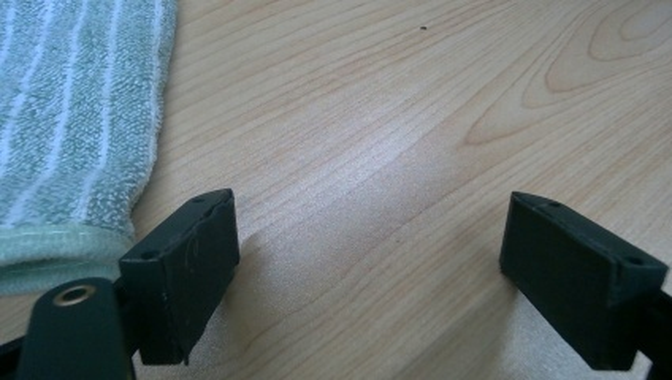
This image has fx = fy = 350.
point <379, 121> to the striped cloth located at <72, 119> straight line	10 centimeters
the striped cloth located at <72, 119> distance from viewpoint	11 centimeters
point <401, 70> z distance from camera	14 centimeters
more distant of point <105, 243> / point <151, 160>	Point <151, 160>
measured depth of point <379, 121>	13 centimeters
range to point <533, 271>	8 centimeters
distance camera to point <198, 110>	13 centimeters
